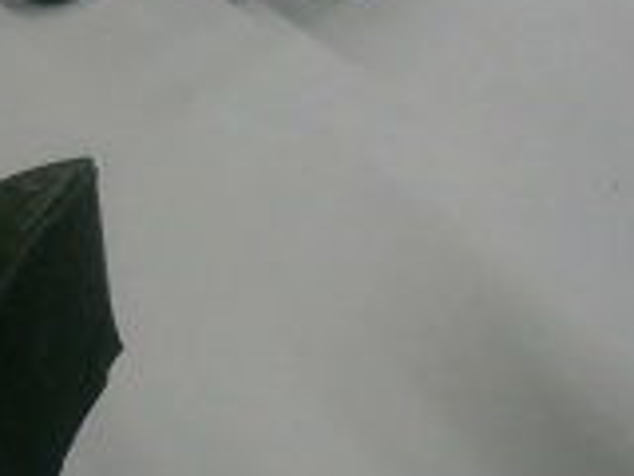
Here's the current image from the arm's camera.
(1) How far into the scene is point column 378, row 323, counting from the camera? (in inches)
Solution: Depth: 6.4 inches.
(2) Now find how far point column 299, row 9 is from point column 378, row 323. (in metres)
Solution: Just about 0.093 metres.
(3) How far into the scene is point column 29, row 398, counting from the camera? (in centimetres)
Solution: The depth is 8.0 centimetres.
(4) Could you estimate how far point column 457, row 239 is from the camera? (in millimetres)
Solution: It's 168 millimetres away.
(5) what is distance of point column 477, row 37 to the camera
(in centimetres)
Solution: 19.5 centimetres or so.
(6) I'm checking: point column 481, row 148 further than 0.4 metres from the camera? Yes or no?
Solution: No
